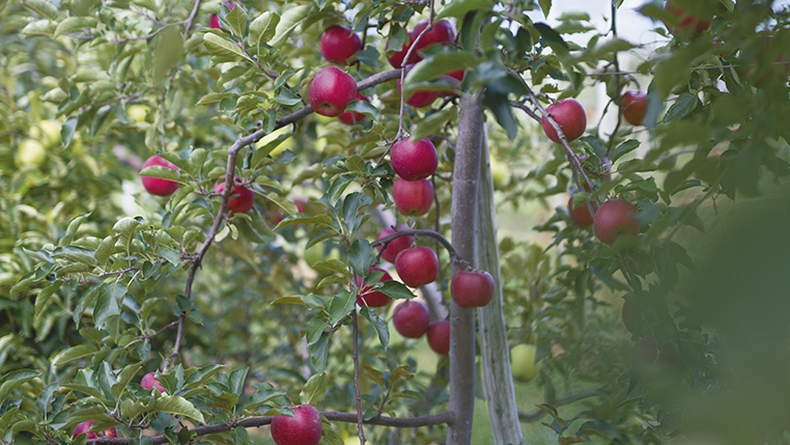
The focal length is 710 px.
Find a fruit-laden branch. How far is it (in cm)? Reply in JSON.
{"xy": [228, 196], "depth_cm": 125.9}
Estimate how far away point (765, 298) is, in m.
0.46
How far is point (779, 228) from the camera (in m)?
0.47
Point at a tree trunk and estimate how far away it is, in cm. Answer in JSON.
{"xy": [464, 315], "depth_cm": 140.6}
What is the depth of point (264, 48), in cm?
126.9
